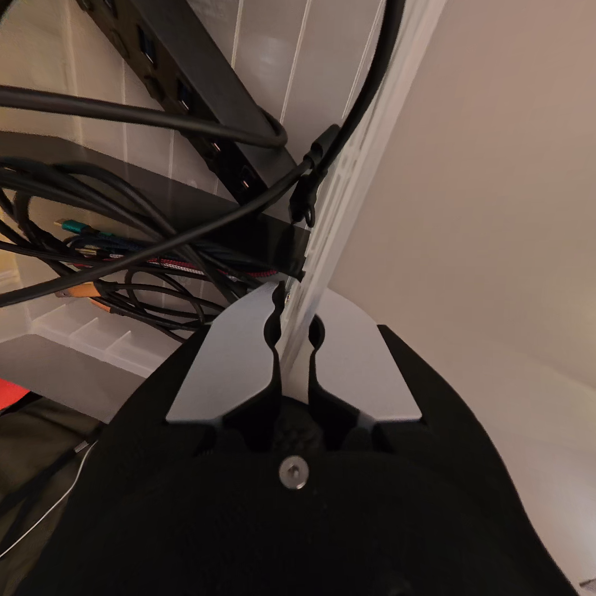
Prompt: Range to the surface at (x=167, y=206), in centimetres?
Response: 13.0 cm

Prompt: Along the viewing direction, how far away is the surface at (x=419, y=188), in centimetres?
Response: 15.2 cm

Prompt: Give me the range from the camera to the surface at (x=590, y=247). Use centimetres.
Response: 14.8 cm

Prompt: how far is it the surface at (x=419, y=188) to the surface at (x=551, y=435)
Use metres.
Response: 0.240 m

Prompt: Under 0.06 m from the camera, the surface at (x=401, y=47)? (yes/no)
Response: No

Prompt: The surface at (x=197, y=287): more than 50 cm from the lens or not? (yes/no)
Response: No

